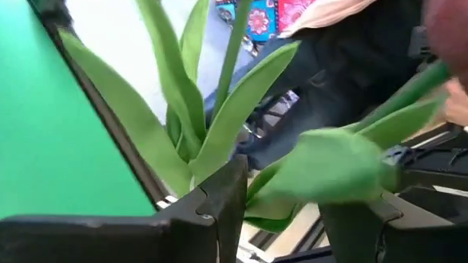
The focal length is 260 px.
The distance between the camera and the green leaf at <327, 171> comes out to 0.071m.
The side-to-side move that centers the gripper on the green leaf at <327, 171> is 0.012m to the right.
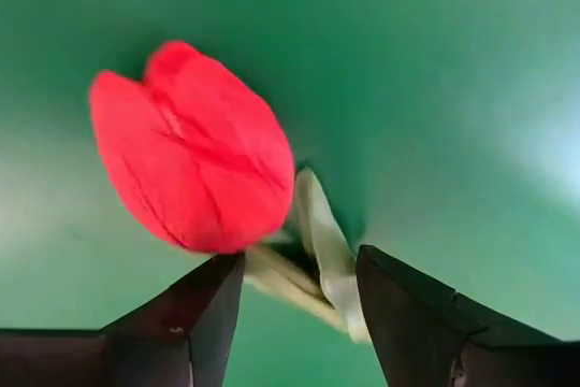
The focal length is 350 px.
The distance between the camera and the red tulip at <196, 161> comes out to 0.077m.
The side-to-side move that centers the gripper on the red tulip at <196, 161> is 0.023m to the left.
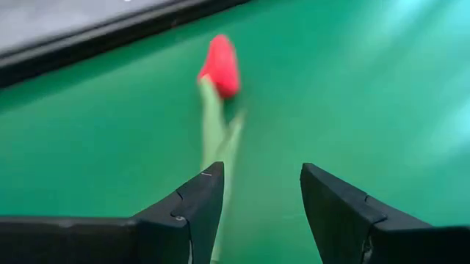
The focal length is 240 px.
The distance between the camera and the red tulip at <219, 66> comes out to 0.165m.
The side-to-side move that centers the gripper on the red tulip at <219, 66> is 0.022m to the left.
